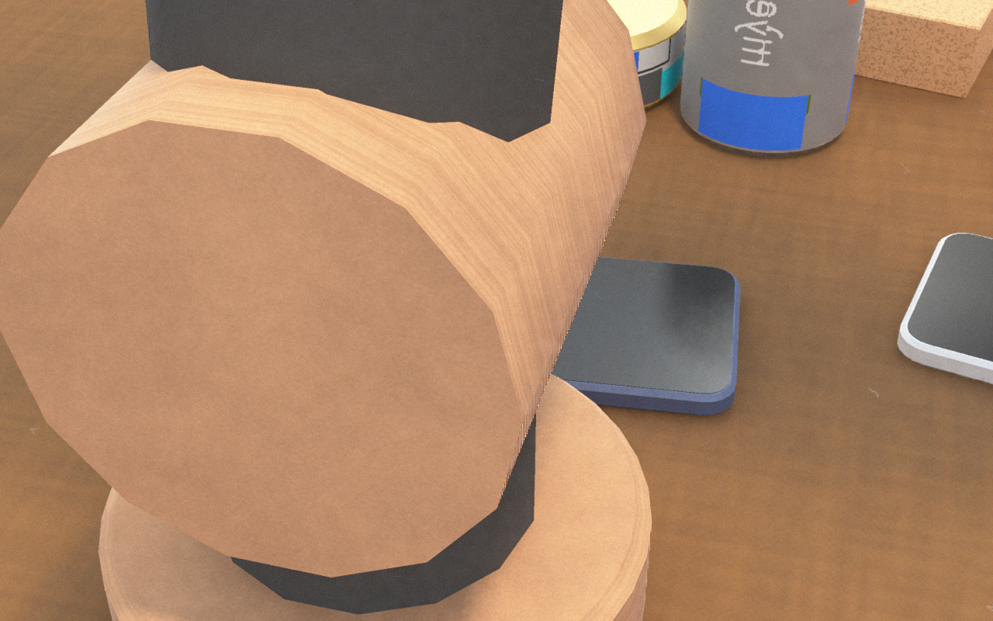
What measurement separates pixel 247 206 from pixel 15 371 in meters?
0.238

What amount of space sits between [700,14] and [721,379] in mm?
168

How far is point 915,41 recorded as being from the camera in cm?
58.4

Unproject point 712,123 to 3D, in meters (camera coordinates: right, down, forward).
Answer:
(0.083, -0.072, 0.548)

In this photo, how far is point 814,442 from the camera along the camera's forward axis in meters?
0.417

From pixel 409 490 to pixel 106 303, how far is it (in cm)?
6.5

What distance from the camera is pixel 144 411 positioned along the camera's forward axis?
274mm

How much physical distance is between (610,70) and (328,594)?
0.131 meters

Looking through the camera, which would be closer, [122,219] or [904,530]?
[122,219]

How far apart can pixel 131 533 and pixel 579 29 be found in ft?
0.519

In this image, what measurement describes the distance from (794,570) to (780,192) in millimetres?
191

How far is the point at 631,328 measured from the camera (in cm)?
44.9

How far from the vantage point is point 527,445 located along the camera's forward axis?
324mm

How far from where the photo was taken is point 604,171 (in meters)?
0.301

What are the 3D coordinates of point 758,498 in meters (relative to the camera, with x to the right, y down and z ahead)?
(0.073, 0.053, 0.399)

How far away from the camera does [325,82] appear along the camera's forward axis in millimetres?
240

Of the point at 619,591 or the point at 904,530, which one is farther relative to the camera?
the point at 904,530

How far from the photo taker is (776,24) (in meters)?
0.514

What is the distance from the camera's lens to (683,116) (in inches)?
22.33

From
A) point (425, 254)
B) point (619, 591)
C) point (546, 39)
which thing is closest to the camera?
point (425, 254)

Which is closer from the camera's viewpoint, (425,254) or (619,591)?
(425,254)

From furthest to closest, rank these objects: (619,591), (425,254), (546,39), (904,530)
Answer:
(904,530)
(619,591)
(546,39)
(425,254)

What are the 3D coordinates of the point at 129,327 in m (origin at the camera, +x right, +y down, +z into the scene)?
(-0.067, 0.003, 0.262)
